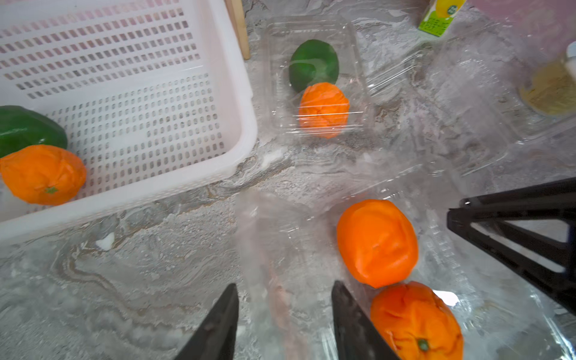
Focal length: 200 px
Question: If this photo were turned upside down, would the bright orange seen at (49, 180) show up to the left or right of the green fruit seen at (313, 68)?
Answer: Right

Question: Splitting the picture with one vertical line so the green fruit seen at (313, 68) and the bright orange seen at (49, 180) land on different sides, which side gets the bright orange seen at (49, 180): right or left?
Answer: Left

